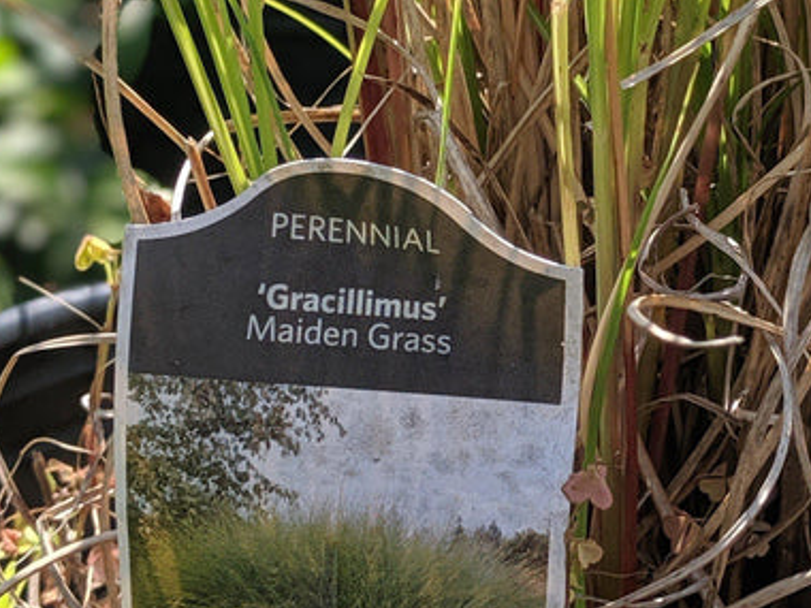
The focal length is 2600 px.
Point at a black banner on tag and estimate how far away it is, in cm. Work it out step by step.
Pixel: (348, 295)
Opposite edges: (135, 274), (562, 312)
Size in pixels = sqrt((562 - 135)^2 + (312 - 274)^2) = 429 px
True size ≈ 6.9 cm
Distance from the camera = focal length * true size / size in pixels = 2600 * 6.9 / 429 = 41.8 cm
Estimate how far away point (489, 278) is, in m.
0.413
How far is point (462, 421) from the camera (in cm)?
41.8
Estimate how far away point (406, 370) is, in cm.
41.9
